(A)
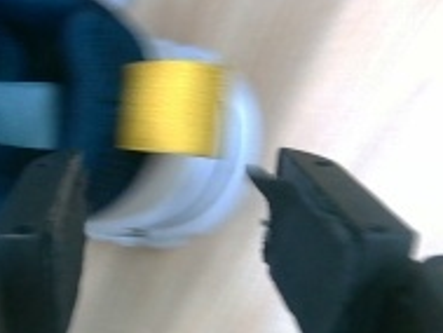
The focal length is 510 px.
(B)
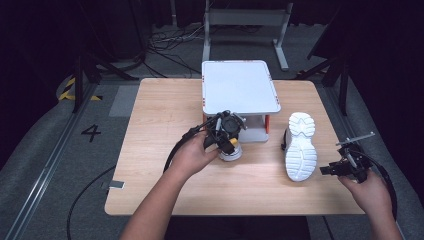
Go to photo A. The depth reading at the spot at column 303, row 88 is 9.0 in.
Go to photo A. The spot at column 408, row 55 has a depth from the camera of 9.1 in.
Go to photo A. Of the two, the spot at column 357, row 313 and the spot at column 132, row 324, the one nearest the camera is the spot at column 357, row 313.
